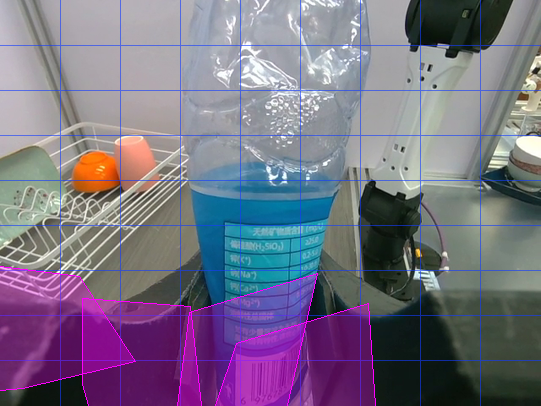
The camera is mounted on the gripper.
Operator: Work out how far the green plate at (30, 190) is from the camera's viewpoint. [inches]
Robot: 24
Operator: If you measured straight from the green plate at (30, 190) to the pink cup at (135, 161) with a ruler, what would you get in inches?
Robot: 8
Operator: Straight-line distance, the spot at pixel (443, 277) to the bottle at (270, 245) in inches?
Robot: 22
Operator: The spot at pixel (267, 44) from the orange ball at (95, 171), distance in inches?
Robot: 29
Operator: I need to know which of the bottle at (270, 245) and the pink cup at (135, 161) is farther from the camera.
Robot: pink cup
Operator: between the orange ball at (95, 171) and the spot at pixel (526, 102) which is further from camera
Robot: spot at pixel (526, 102)
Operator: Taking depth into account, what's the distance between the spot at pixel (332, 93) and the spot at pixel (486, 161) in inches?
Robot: 33
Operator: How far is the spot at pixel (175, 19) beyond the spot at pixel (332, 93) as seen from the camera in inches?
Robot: 24
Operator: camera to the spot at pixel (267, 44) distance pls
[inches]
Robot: 3
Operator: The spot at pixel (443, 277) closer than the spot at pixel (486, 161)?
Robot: yep
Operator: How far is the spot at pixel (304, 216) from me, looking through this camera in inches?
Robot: 3
